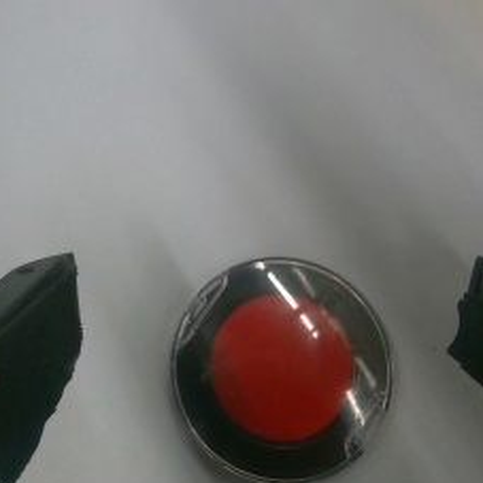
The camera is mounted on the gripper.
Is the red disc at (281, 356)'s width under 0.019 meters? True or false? False
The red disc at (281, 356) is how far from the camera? 13.0 centimeters
